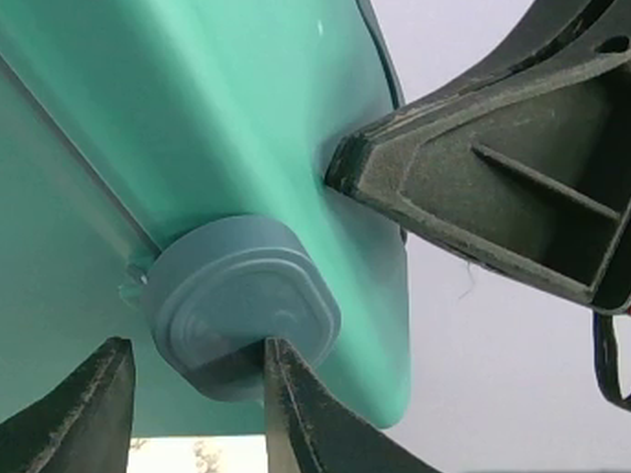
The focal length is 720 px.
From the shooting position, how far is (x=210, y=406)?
0.205 metres

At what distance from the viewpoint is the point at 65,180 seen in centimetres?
12.7

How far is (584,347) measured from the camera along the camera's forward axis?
621mm

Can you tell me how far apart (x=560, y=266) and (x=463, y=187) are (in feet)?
0.130

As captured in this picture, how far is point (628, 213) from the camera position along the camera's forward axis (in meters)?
0.196

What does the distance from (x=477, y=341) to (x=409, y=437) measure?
0.110 m

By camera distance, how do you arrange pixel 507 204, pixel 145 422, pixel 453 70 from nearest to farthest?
1. pixel 507 204
2. pixel 145 422
3. pixel 453 70

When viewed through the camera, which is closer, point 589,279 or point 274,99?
point 274,99

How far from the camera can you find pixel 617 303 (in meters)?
0.195

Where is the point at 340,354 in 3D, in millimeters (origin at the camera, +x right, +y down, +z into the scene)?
(6, 30, 180)

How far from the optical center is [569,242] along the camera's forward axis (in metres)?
0.201

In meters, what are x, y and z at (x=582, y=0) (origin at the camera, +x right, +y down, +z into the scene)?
(0.074, -0.066, 0.213)

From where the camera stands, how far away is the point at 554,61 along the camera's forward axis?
19.3 cm

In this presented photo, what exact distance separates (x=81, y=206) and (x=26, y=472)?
0.218 ft

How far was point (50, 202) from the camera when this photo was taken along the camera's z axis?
13.3 centimetres

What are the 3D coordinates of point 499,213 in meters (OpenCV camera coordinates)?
(0.047, -0.006, 0.191)

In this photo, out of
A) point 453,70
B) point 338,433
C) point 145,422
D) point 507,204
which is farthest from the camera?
point 453,70

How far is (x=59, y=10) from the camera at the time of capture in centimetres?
9.8

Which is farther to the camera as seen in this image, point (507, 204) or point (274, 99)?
point (507, 204)

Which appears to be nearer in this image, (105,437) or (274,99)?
(105,437)

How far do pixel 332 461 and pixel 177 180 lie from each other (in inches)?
2.45

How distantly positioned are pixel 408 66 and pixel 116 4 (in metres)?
0.539

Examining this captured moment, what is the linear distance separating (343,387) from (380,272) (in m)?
0.037
